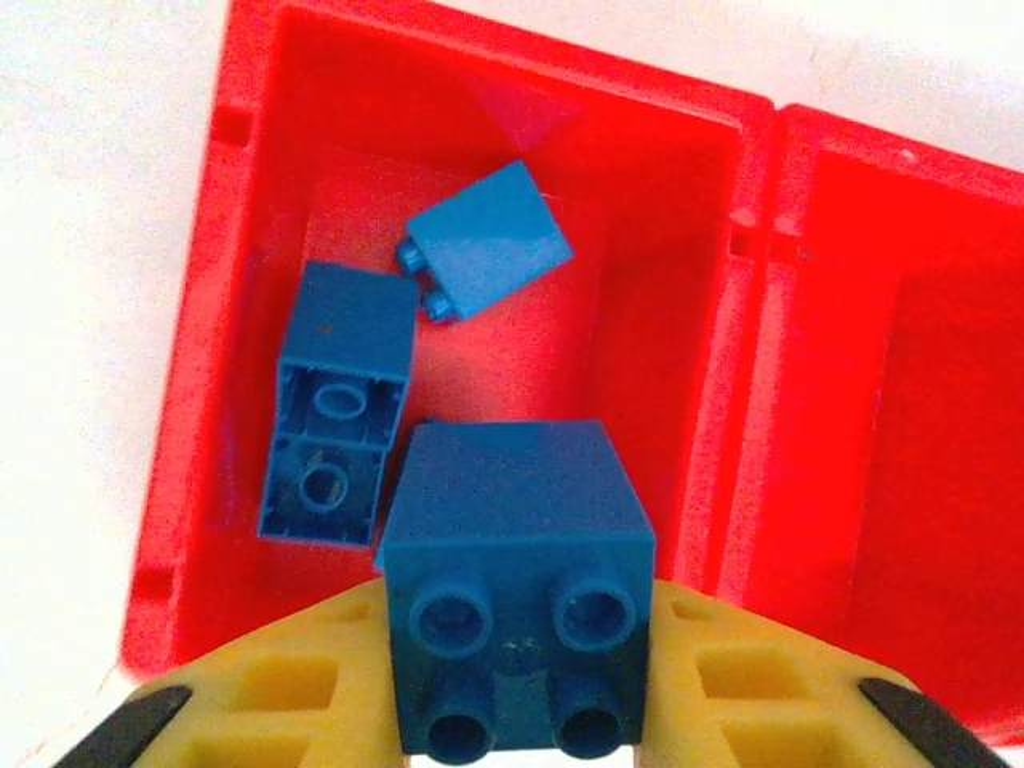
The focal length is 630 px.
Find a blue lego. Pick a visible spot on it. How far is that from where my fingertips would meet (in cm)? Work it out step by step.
Where the fingertips would meet: pixel (523, 617), depth: about 9.4 cm
Blue lego: pixel (516, 576), depth: about 7.3 cm
Ahead = object depth - fingertip depth = 7.3 - 9.4 = -2.1 cm
Right of the fingertips: about -0.1 cm
Down from the fingertips: about -1.2 cm
Straight-line distance = sqrt(ahead^2 + right^2 + down^2) = sqrt((-2.1)^2 + (-0.1)^2 + (-1.2)^2) = 2.4 cm
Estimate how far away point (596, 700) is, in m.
0.07
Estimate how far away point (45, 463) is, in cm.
18.3
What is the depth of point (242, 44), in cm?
11.8
